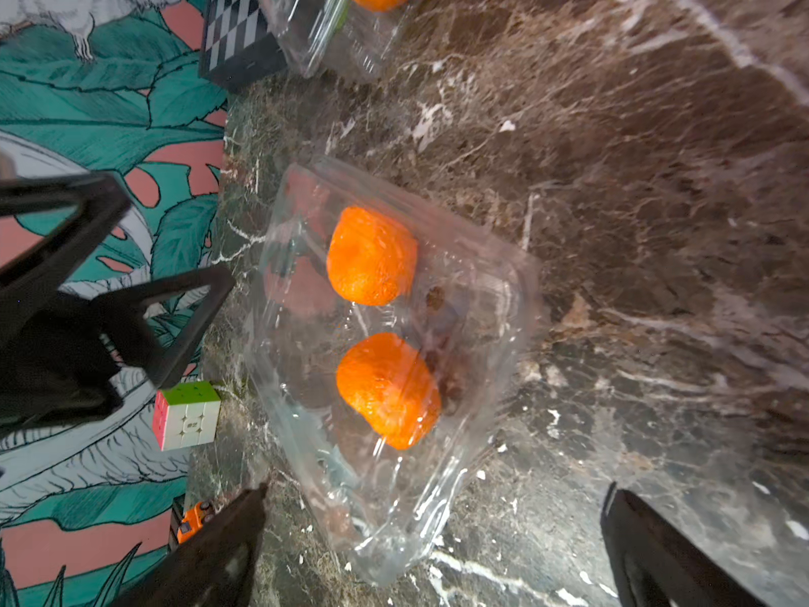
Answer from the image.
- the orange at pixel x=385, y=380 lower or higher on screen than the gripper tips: higher
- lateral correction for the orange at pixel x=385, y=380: left
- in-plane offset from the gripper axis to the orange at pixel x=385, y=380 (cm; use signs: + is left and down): [2.7, 2.4]
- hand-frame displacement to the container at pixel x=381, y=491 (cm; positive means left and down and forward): [3.6, 11.8, 9.4]
